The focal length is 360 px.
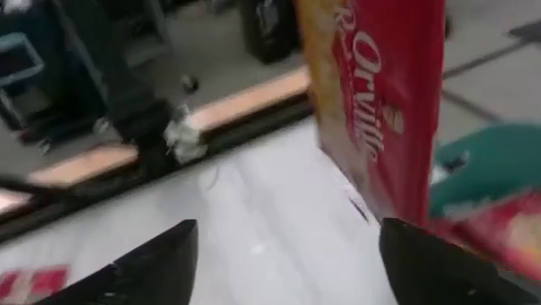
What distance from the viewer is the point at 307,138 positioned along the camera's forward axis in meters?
0.605

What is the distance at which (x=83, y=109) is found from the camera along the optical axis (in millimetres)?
2514

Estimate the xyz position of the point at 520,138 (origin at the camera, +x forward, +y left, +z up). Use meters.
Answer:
(0.358, -0.245, 0.013)

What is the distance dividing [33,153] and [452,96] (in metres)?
2.708

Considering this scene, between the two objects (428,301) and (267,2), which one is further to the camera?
(267,2)

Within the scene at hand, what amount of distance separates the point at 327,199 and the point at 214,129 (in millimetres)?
264

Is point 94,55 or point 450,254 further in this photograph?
point 94,55

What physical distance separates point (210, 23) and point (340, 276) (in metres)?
3.900

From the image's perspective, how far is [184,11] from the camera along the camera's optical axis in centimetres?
428.9

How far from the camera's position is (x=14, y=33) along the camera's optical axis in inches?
80.88

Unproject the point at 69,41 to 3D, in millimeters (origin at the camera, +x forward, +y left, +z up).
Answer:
(2284, 1309, 723)

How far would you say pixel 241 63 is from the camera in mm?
2910

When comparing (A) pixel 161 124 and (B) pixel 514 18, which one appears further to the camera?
(B) pixel 514 18

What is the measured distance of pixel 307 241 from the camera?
1.450 feet

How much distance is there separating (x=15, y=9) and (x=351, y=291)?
97.39 inches

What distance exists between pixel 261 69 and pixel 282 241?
239.8 cm

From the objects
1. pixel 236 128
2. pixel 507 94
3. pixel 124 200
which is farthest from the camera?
pixel 507 94

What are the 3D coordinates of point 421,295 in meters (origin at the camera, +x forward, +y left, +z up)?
(0.084, -0.036, -0.034)

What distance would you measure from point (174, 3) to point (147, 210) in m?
4.160

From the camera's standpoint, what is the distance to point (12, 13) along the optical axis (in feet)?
6.607

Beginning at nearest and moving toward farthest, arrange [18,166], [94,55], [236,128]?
1. [94,55]
2. [236,128]
3. [18,166]

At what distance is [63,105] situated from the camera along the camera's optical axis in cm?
248.6

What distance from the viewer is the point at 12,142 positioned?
8.443 feet
